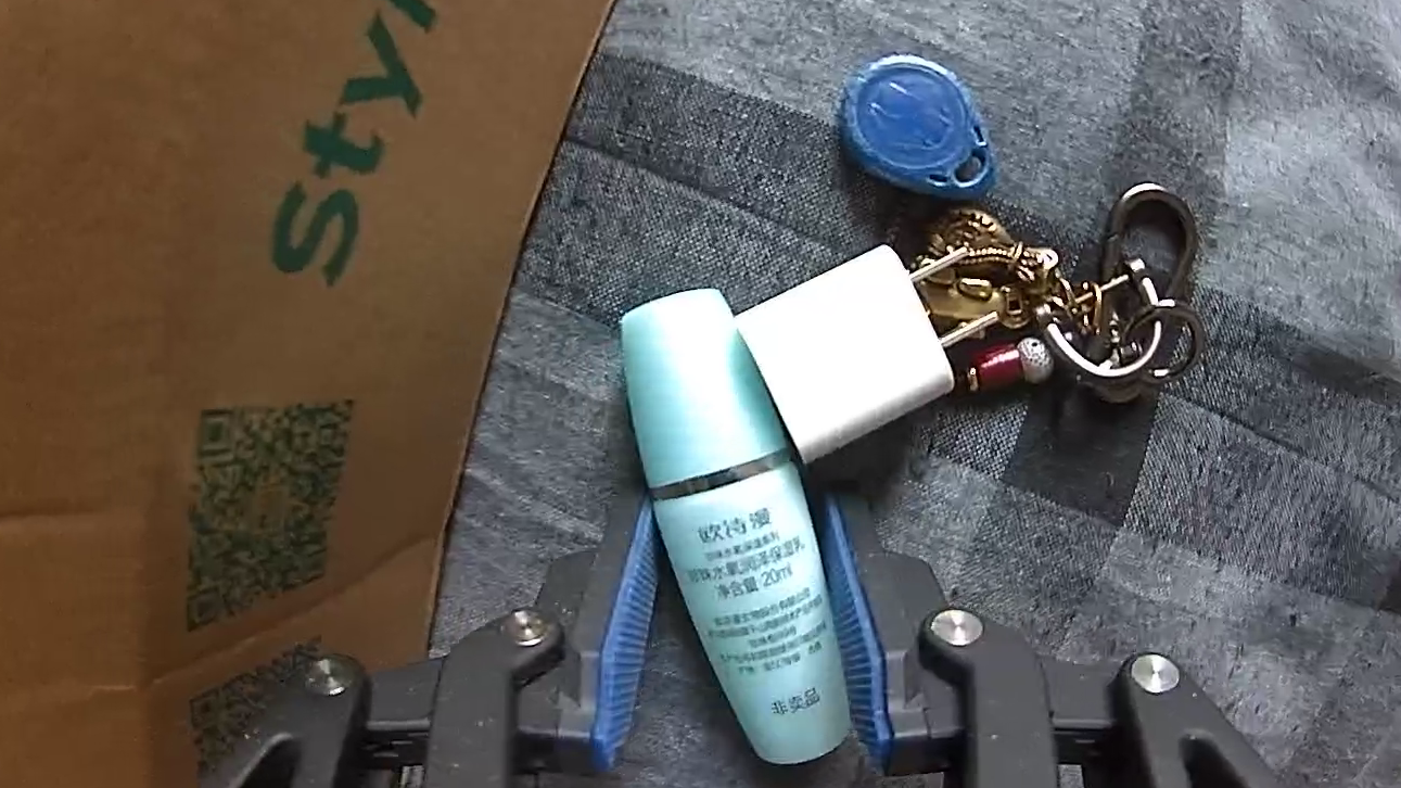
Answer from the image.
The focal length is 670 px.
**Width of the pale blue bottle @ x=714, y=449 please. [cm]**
about 2.5 cm

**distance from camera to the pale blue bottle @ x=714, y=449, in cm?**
about 10.7 cm

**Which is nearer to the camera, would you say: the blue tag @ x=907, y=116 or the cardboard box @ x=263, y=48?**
the cardboard box

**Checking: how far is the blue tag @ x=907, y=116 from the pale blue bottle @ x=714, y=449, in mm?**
about 70 mm

